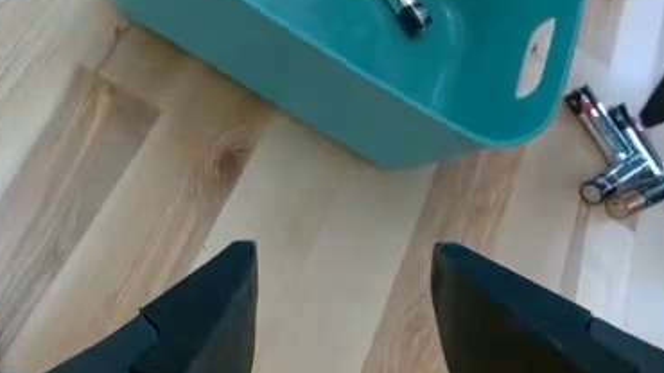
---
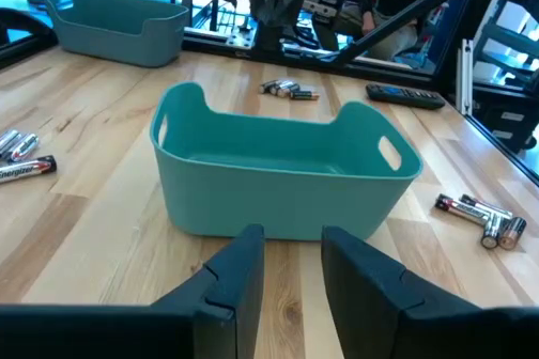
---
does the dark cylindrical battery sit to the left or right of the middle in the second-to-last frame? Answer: Right.
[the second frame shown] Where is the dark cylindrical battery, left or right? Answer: Left.
